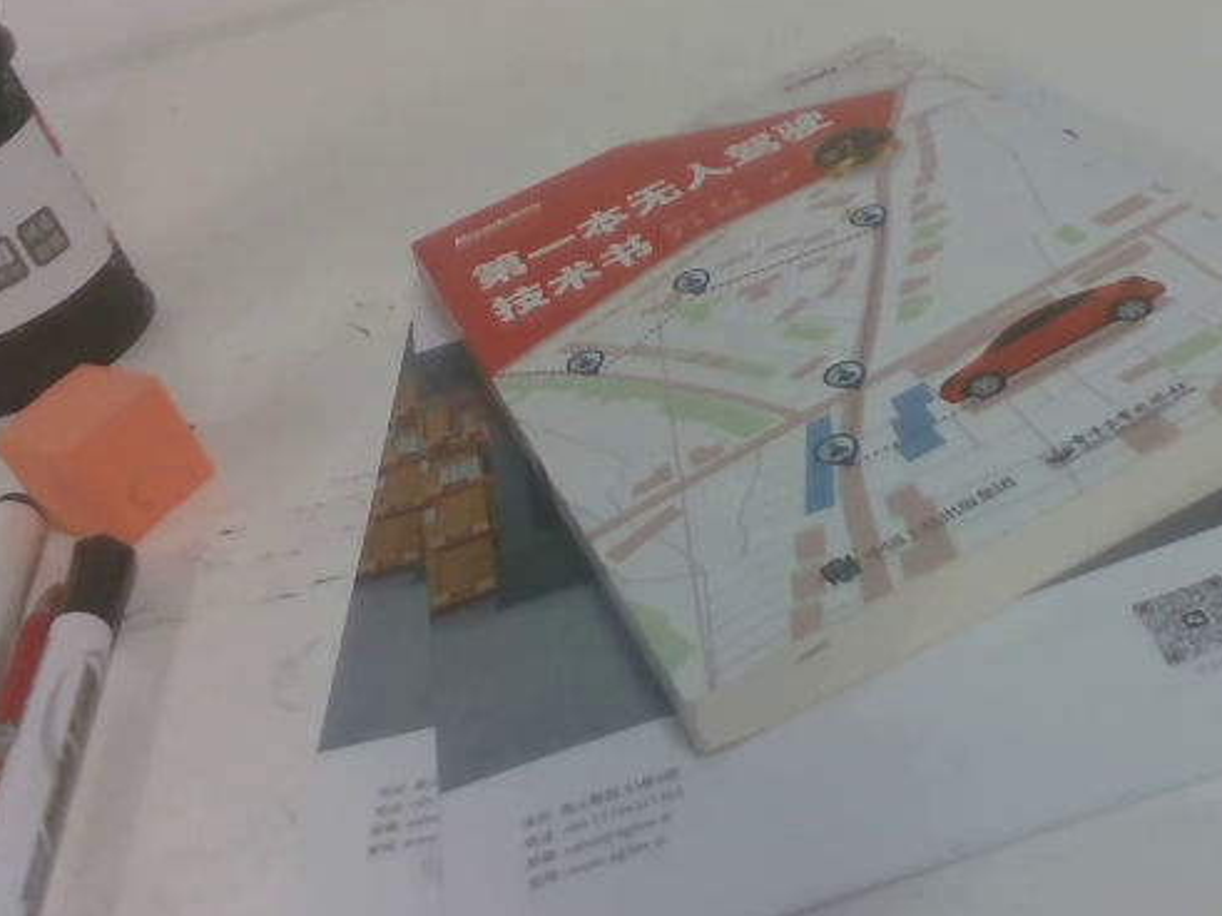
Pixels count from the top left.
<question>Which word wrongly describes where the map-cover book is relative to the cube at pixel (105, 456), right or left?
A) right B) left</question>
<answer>B</answer>
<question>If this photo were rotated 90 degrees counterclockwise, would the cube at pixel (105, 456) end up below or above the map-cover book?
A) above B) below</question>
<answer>B</answer>
